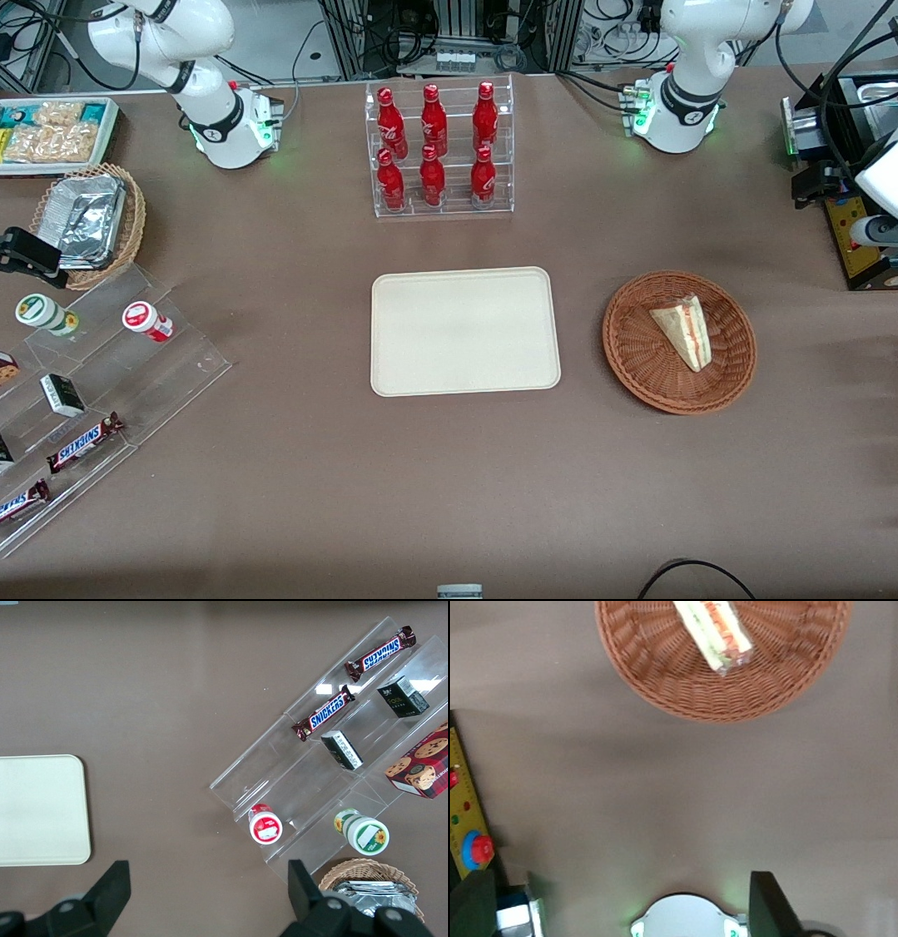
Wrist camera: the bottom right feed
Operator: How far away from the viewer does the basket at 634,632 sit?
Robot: 54.0 cm
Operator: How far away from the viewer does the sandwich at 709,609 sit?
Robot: 45.6 cm
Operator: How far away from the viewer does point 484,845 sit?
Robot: 67.7 cm
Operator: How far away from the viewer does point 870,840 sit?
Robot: 69.3 cm
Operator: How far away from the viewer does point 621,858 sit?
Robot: 73.1 cm
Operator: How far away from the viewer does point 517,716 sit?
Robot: 62.0 cm
